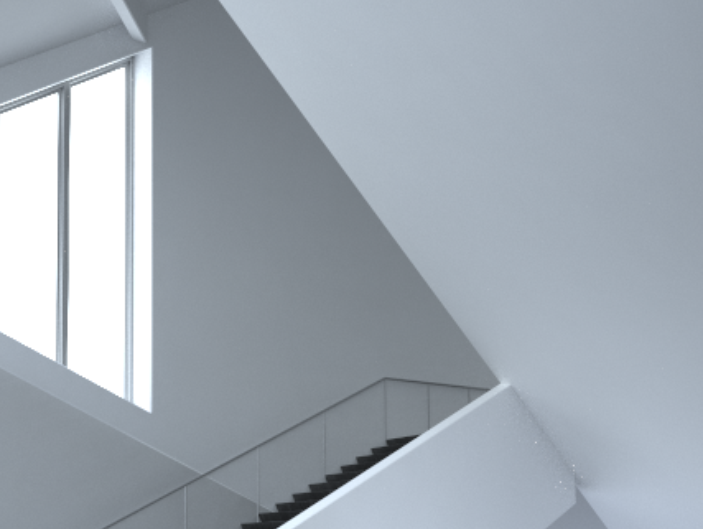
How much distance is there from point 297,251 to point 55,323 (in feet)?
15.8

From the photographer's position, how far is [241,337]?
23841 mm

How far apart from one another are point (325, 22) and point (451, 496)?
6315mm

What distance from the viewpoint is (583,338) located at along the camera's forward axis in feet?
53.7

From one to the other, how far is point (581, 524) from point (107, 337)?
9240 millimetres

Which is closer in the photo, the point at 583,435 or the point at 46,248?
the point at 583,435

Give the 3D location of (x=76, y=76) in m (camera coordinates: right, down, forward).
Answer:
(-4.27, -2.91, 22.70)

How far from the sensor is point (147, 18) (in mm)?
23471

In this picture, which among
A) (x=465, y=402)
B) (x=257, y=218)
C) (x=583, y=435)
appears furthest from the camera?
(x=465, y=402)

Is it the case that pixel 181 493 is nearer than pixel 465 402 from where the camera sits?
Yes

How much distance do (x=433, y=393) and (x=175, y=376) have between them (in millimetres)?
5998

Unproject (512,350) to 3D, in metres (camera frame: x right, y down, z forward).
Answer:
(1.96, 1.06, 18.18)

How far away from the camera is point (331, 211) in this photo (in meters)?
25.8

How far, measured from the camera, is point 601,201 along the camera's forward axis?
44.5 feet

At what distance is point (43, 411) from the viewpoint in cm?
2090

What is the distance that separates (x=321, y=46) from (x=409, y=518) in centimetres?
561

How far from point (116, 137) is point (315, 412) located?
570 centimetres

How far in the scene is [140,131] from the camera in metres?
23.4

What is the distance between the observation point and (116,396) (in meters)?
21.9

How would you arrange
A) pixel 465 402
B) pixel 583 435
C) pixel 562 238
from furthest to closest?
pixel 465 402 > pixel 583 435 > pixel 562 238

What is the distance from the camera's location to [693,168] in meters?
12.1

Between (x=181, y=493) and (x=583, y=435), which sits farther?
(x=181, y=493)

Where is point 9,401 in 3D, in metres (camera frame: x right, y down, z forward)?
(-4.90, 1.94, 20.52)
